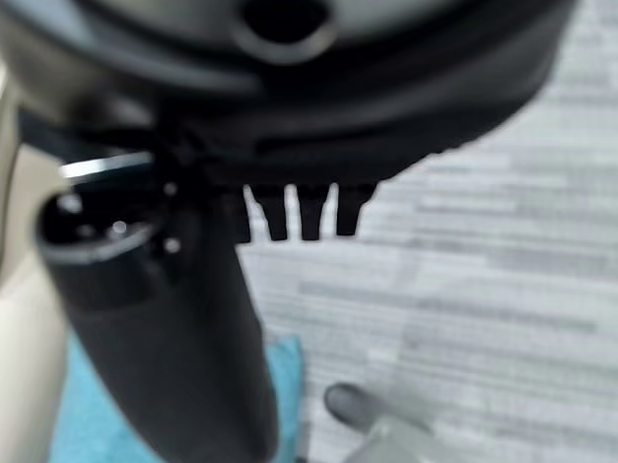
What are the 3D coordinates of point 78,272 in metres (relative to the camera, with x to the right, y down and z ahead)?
(-0.047, 0.008, 0.060)

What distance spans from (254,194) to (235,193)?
0.060 feet

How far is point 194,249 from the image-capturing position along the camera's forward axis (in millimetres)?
71

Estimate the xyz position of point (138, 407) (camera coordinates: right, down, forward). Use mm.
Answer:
(-49, 50, 83)

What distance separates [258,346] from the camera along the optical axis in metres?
0.100

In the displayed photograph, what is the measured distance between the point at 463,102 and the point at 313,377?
62.0 centimetres

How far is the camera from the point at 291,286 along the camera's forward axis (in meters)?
0.662

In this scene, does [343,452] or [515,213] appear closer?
[343,452]

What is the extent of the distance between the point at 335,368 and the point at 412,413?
156mm

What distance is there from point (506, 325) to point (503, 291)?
2.55 inches

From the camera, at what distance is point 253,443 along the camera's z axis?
0.347 ft

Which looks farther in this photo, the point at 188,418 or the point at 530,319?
the point at 530,319

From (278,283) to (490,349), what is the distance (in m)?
0.435

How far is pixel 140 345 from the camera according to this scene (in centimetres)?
7.2

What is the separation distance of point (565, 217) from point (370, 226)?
1.263ft

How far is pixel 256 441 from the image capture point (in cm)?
10.6

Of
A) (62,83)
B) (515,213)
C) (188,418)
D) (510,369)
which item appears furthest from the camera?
(515,213)

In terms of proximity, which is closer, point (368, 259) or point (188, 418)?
point (188, 418)

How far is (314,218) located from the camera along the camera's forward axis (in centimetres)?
14.6

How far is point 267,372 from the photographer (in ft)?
0.352

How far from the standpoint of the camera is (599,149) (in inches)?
24.96

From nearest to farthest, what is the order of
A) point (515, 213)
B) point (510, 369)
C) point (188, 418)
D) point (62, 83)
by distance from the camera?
point (62, 83) < point (188, 418) < point (510, 369) < point (515, 213)

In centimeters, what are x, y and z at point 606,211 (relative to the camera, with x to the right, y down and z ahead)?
(59.2, -4.0, 59.3)
